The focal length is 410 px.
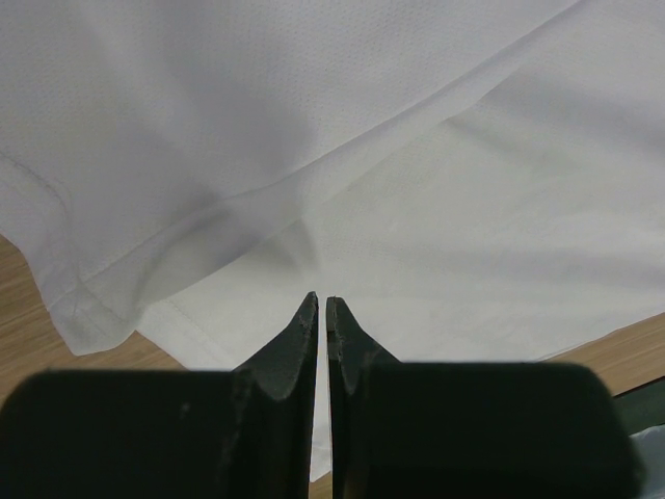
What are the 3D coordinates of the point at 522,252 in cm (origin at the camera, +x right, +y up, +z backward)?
(9.4, 0.0, -20.2)

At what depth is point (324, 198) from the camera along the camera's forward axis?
0.153 meters

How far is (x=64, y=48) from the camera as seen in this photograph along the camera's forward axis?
0.104 m

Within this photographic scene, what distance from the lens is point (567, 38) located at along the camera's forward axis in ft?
0.445

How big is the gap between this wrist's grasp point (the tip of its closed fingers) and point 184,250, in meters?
0.056

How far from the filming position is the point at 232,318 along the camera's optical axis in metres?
0.182

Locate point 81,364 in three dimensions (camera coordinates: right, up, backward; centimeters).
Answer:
(-11.1, -5.0, -17.8)

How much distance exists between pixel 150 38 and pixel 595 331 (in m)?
0.304

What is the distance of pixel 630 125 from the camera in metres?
0.168

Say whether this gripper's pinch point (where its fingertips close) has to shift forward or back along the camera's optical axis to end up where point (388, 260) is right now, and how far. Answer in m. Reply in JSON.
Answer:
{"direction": "forward", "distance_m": 0.034}

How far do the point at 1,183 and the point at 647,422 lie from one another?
1.809ft

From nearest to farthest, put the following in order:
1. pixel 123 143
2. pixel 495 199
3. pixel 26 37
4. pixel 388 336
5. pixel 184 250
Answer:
pixel 26 37, pixel 123 143, pixel 184 250, pixel 495 199, pixel 388 336

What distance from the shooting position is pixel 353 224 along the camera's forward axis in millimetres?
166

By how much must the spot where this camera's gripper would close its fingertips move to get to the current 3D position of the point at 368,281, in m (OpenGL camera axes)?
(0.019, 0.005, -0.039)

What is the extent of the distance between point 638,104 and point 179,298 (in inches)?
7.96

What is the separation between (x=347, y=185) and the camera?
0.500ft

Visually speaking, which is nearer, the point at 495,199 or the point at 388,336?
the point at 495,199

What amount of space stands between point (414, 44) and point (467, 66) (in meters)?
0.021

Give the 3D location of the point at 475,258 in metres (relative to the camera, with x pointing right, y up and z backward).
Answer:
(0.068, -0.003, -0.197)

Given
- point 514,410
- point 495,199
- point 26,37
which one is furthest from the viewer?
point 495,199

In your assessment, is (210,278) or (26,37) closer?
(26,37)

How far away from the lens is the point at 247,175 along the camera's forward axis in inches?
5.50

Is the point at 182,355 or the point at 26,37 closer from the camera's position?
the point at 26,37

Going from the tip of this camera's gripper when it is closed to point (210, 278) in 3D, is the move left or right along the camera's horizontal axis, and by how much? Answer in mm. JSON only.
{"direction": "left", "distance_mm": 46}

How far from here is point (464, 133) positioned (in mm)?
150

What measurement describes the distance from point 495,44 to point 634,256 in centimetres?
17.0
